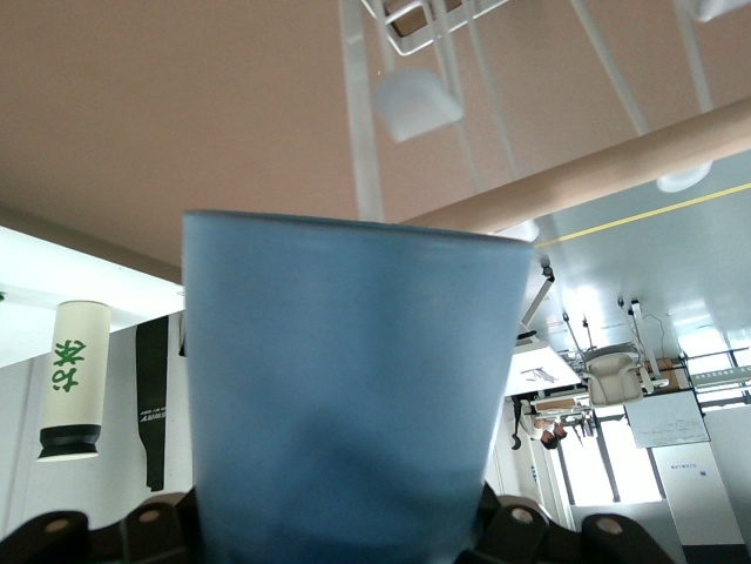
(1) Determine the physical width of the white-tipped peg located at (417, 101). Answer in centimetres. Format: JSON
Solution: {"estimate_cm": 1.9}
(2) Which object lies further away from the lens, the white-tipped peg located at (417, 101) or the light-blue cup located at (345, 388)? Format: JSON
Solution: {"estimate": "white-tipped peg"}
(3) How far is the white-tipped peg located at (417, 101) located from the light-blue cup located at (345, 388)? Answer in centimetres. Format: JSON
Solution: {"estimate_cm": 7.8}
